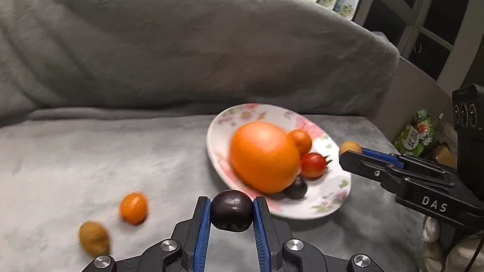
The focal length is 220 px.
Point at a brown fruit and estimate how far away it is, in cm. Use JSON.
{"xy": [95, 239], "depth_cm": 13.1}
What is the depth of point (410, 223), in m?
0.234
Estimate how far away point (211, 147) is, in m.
0.220
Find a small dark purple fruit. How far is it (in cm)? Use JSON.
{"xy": [231, 208], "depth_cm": 10.9}
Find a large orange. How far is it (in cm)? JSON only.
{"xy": [265, 157], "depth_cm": 19.3}
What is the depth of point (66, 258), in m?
0.125
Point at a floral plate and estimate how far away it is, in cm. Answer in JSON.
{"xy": [327, 193], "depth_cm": 22.8}
